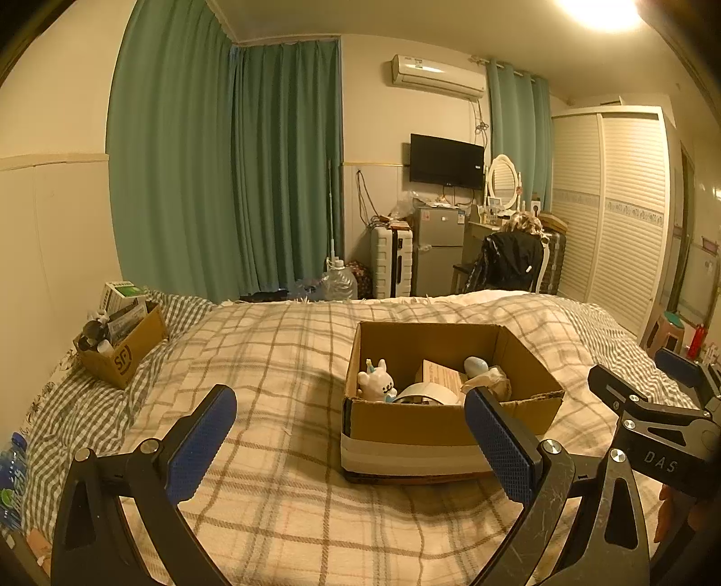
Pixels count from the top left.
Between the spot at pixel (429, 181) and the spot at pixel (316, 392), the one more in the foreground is the spot at pixel (316, 392).
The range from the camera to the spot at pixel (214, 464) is 0.20 m.
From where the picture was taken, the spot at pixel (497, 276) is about 1.40 m away.
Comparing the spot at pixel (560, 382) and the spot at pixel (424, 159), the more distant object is the spot at pixel (424, 159).
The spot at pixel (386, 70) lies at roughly 1.77 m from the camera.
